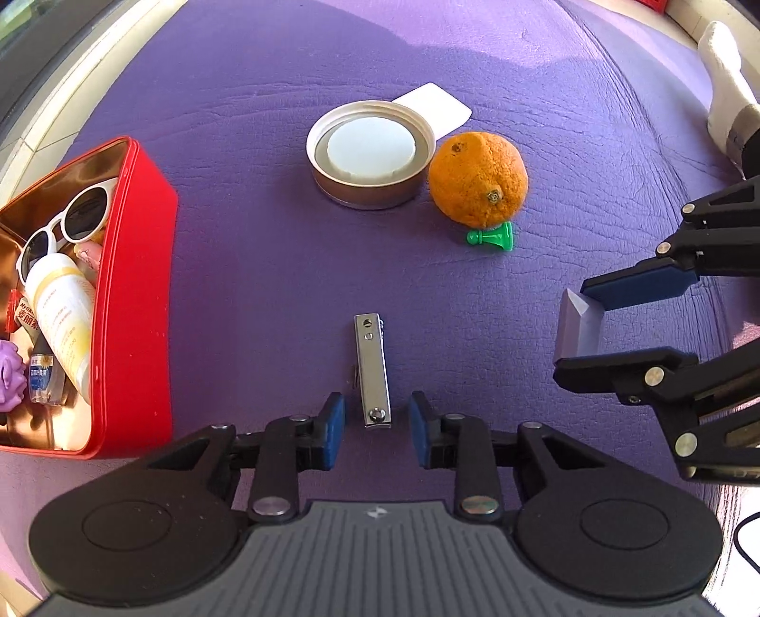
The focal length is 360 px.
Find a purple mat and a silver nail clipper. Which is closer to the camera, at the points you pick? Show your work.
Purple mat: pixel (266, 266), depth ≈ 19.2 cm
Silver nail clipper: pixel (371, 361), depth ≈ 16.6 cm
Compare the depths: 16.6 < 19.2
Answer: silver nail clipper
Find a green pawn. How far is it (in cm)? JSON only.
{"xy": [492, 235], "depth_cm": 18.4}
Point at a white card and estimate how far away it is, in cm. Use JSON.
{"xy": [437, 107], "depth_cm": 21.3}
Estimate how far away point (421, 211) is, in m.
0.20
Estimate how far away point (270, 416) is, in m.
0.17
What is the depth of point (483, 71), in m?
0.24
